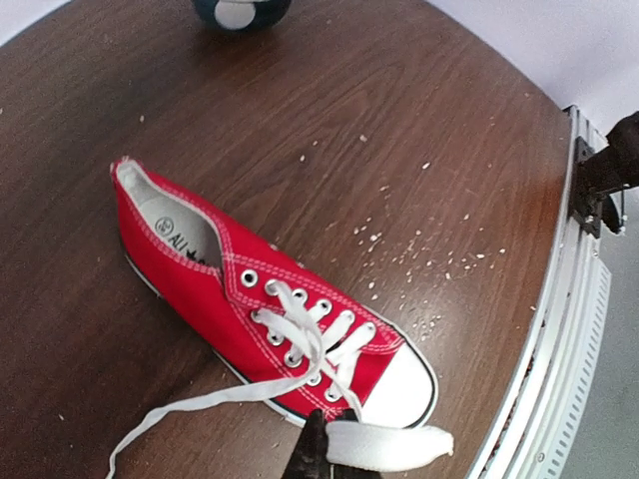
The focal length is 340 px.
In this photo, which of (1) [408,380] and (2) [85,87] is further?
(2) [85,87]

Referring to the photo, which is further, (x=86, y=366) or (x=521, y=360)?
(x=521, y=360)

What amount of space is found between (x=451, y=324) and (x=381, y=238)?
0.10 meters

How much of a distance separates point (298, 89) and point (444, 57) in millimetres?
246

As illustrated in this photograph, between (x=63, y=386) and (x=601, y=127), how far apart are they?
87.6cm

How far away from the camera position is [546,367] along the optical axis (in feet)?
0.92

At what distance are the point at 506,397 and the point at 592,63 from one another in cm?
58.9

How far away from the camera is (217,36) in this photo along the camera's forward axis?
309 mm

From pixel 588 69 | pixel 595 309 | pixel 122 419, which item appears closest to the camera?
pixel 122 419

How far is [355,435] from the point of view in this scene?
0.230 ft

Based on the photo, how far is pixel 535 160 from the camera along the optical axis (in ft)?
1.26

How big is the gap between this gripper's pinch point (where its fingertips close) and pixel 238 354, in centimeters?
10.1

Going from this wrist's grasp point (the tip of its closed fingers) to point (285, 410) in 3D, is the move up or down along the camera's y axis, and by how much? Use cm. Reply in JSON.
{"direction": "down", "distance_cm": 4.5}

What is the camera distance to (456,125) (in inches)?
13.98

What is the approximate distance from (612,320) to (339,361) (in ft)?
1.31

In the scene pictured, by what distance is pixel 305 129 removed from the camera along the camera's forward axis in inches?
11.55

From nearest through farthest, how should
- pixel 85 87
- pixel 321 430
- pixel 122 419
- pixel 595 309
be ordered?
1. pixel 321 430
2. pixel 122 419
3. pixel 85 87
4. pixel 595 309

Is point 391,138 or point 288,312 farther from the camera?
point 391,138

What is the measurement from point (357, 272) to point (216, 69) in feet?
0.80

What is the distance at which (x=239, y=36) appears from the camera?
315 millimetres

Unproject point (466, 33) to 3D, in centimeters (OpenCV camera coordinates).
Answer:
(23.7, -36.9, 46.0)

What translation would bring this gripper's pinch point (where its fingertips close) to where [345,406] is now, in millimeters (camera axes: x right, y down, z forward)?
(9, 39, 90)

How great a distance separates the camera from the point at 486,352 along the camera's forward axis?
0.27m

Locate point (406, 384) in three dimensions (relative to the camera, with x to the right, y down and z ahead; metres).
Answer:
(0.049, 0.084, 0.196)

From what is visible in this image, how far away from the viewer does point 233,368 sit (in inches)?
7.73

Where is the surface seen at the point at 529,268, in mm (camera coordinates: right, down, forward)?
(214, 20, 314)

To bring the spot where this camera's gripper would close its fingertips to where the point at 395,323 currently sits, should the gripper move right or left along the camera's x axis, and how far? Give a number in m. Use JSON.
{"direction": "right", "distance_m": 0.052}
